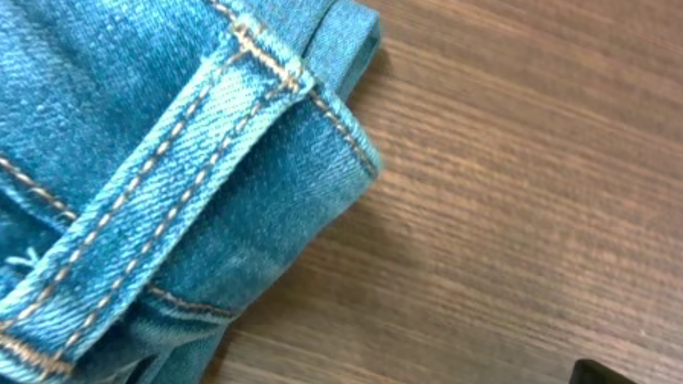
Input: Estimate the distance that separates the surface at (561, 162) and the surface at (602, 81).
Output: 3.6 centimetres
Input: Compare the depth of the surface at (606, 284) and the surface at (6, 16); which is closer to the camera?
Output: the surface at (6, 16)
Input: Determine whether the surface at (493, 179) is positioned at a distance of less than 10 centimetres from the camera. (Y/N)
Output: N
Input: Give an estimate of the distance between the surface at (410, 28) and the surface at (6, 16).
Output: 13.3 centimetres
Input: The surface at (410, 28) is how far from the camera?
Output: 17.6 centimetres
Input: Compare the surface at (602, 81) with the surface at (163, 55): which one is closer to the camera?
Output: the surface at (163, 55)
Input: What distance separates the surface at (606, 284) from the surface at (163, 55)?
Output: 15.7 centimetres
